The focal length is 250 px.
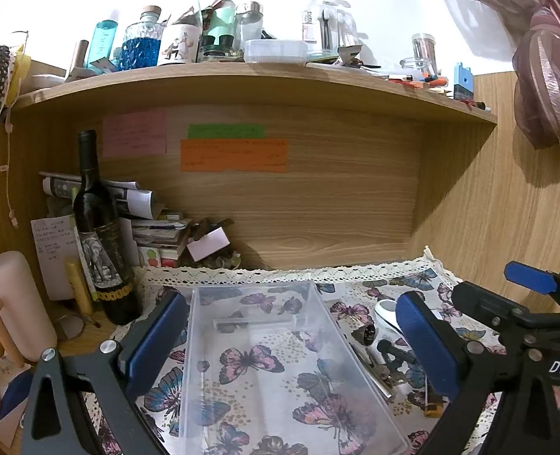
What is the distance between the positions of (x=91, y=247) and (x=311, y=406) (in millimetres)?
337

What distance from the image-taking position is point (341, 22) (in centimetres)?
34.9

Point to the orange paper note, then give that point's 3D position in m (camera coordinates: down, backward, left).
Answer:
(234,155), at (-0.135, -0.455, 0.087)

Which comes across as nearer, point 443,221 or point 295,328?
point 295,328

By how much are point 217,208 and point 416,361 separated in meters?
0.43

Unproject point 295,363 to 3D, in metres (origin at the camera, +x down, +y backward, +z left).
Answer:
(0.172, -0.284, -0.018)

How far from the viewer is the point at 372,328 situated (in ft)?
1.06

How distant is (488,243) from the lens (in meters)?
0.32

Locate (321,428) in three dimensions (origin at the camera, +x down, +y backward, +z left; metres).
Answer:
(0.205, -0.192, -0.039)

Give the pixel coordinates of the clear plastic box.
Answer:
[325, 366]

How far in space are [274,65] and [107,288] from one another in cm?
36.2

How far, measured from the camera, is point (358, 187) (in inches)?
20.10

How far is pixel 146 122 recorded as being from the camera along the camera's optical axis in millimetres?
404

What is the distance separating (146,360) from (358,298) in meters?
0.41

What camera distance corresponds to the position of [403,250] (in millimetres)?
579

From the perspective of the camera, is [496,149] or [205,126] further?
[205,126]

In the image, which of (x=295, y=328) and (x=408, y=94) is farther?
(x=295, y=328)

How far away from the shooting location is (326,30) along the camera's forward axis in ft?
1.15

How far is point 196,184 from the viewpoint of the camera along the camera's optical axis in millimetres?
462
